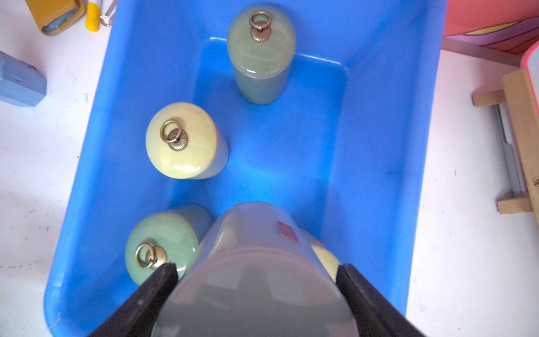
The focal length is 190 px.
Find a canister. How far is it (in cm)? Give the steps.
Position in the image: (261, 38)
Edge pixels: (227, 45), (291, 62)
Span in the image = √((291 - 227)² + (62 - 45)²) = 66 px
Real span ≈ 7.6 cm
Depth = focal length × real span / span in the image = 190 × 7.6 / 66 = 21.9 cm
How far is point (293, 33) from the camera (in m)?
0.222
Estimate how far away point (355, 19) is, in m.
0.238
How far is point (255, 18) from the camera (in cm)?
20.6
